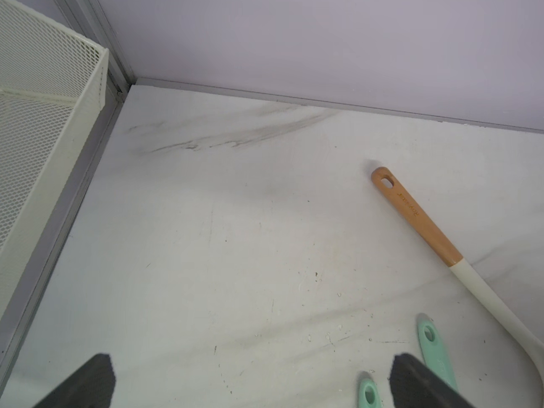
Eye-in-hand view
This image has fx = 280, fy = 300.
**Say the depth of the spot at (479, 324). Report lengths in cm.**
29.9

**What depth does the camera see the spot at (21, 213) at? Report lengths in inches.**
5.4

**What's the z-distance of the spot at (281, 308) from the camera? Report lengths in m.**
0.301

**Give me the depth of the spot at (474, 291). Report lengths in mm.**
309

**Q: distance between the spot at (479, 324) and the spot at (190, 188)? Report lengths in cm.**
34.5

